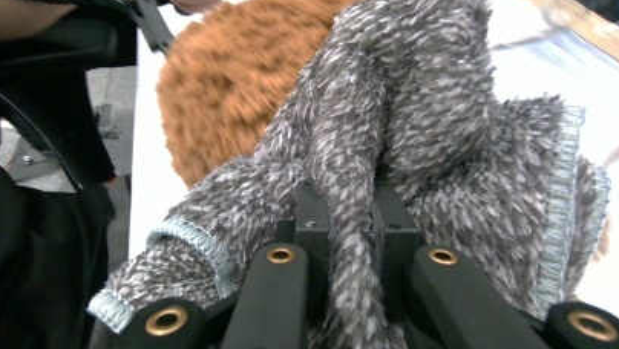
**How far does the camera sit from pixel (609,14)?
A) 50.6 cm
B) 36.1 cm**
B) 36.1 cm

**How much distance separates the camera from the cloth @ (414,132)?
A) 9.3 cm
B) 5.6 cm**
A) 9.3 cm

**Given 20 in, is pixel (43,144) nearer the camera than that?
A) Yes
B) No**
B) No

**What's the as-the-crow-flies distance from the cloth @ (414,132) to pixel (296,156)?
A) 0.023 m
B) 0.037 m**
B) 0.037 m

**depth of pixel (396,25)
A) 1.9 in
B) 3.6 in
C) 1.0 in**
B) 3.6 in

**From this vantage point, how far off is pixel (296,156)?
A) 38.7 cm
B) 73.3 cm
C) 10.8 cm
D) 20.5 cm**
C) 10.8 cm

